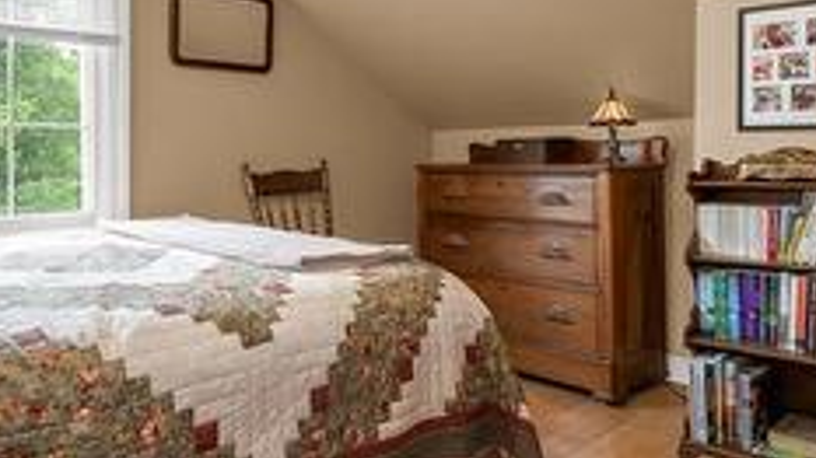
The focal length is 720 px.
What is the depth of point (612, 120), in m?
3.046
